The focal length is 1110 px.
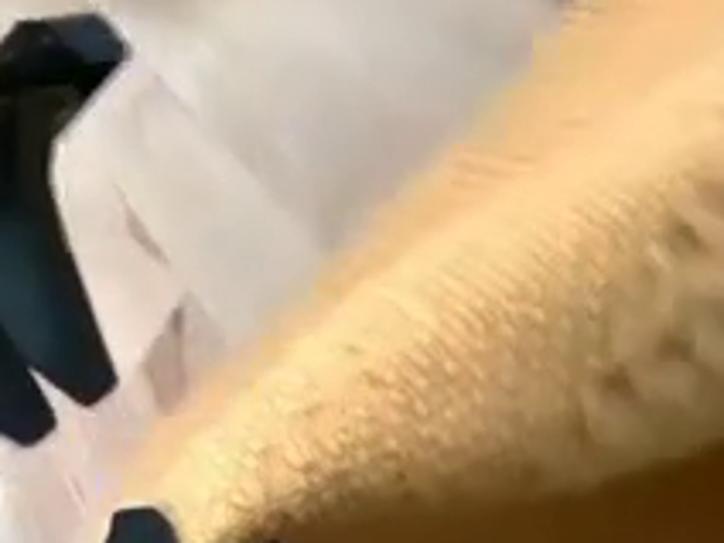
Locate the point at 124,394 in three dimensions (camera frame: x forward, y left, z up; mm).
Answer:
(390, 85, -44)

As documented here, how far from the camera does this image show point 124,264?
1.382ft

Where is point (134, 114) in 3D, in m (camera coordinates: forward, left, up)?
(0.454, 0.094, 0.065)

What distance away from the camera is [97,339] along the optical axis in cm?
26.6

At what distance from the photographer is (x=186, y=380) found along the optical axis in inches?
14.54

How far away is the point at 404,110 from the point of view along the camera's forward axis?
34.4 centimetres

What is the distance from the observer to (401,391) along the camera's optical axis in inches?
4.39

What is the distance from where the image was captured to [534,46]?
0.319 meters

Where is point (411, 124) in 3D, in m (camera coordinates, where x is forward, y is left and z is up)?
(0.339, -0.012, 0.042)

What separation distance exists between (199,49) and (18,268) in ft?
0.628

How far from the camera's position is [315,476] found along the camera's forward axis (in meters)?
0.103

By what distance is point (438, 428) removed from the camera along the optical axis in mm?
111

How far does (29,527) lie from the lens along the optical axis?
0.406m
